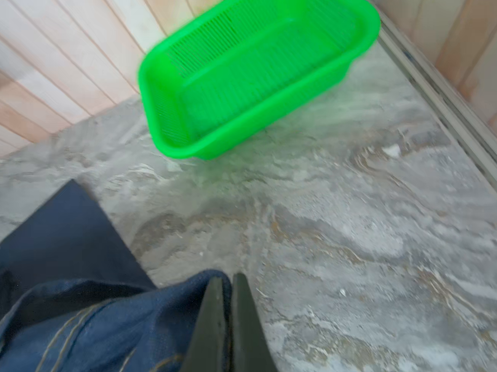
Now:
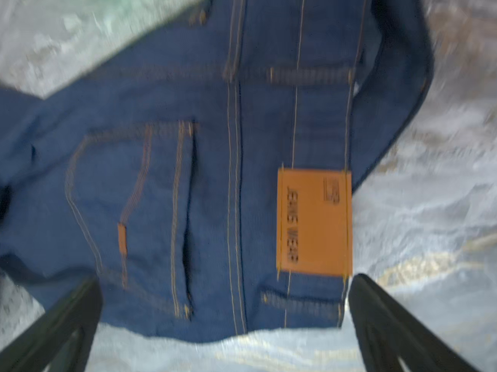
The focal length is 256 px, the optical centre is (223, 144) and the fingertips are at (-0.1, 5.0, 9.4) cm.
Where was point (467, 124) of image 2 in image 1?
[447, 361]
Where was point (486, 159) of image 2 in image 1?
out of view
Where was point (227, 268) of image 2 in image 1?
out of view
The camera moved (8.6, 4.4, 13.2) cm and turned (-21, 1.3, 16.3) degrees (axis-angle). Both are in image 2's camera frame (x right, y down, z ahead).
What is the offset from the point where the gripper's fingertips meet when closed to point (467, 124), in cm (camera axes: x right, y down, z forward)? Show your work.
In image 1: (447, 361)
Lens distortion: small, but non-square pixels can throw off triangulation
Estimated depth ≈ 17.5 cm
Right of the camera = (x - centre x) · depth / focal length = (467 - 223) · 17.5 / 256 = 16.7 cm
Down from the camera = (y - centre y) · depth / focal length = (124 - 144) · 17.5 / 256 = -1.4 cm
Offset = (right, down, depth) - fingertips = (16.7, -1.4, 17.5) - (-0.1, 5.0, 9.4) = (16.8, -6.4, 8.1) cm
Between the fingers? no
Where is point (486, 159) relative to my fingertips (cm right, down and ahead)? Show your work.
In image 1: out of view, so can't triangulate
Estimated depth ≈ 17.1 cm
Right of the camera = (x - centre x) · depth / focal length = (486 - 223) · 17.1 / 256 = 17.6 cm
Down from the camera = (y - centre y) · depth / focal length = (159 - 144) · 17.1 / 256 = 1.0 cm
Offset = (right, down, depth) - fingertips = (17.6, 1.0, 17.1) - (-0.1, 5.0, 9.4) = (17.7, -4.0, 7.7) cm
Between the fingers? no
